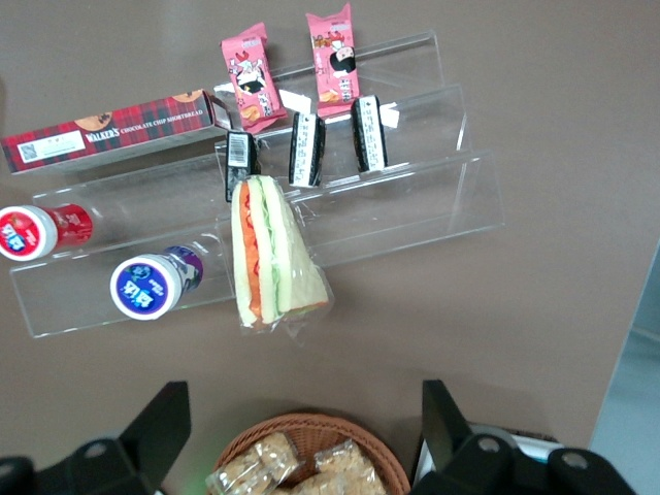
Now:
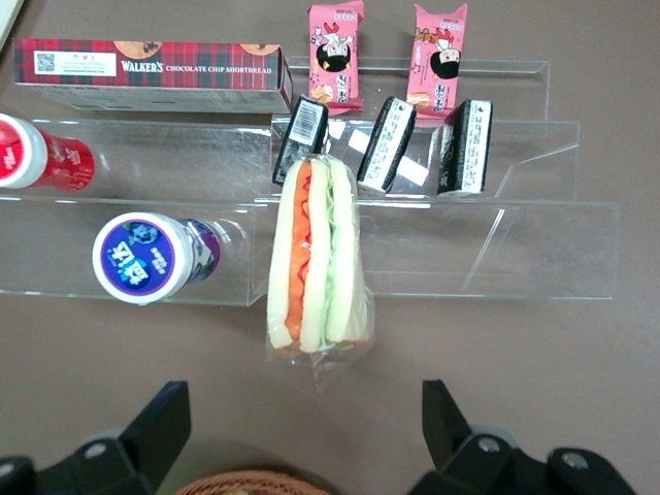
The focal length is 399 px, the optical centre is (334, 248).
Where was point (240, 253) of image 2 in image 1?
[220, 257]
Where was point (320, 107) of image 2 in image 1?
[245, 135]
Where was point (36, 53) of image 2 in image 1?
[19, 146]
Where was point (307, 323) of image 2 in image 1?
[264, 304]
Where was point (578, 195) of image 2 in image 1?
[488, 135]
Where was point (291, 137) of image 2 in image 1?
[230, 164]
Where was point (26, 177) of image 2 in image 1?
[46, 248]
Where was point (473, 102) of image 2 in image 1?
[361, 99]
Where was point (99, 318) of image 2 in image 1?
[131, 332]
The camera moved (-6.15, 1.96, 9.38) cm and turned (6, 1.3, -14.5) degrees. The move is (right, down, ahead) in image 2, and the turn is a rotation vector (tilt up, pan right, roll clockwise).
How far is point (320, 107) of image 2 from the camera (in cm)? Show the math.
In image 1: (245, 135)
Lens distortion: small
Corrected for the turn = (245, 135) rotated by (-6, -1.3, 14.5) degrees = (263, 159)
Parallax in x = 263 - 320 = -57 px
Pixels from centre = 263 - 334 = -71 px
Depth = (focal length * move right - pixels from centre * move ahead) / parallax = (399 * (-6.15) - (-71) * 9.38) / (-57) = (-2453.85 - (-665.98)) / (-57) = -1787.87 / (-57) = 31.4 cm
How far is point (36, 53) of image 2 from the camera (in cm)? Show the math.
In image 1: (19, 146)
Lens distortion: small
Corrected for the turn = (19, 146) rotated by (-6, -1.3, 14.5) degrees = (44, 113)
Parallax in y = 113 - 53 = 60 px
Pixels from centre = 113 - 248 = -135 px
Depth = (focal length * move down - pixels from centre * move ahead) / parallax = (399 * 1.96 - (-135) * 9.38) / 60 = (782.04 - (-1266.3)) / 60 = 2048.34 / 60 = 34.1 cm
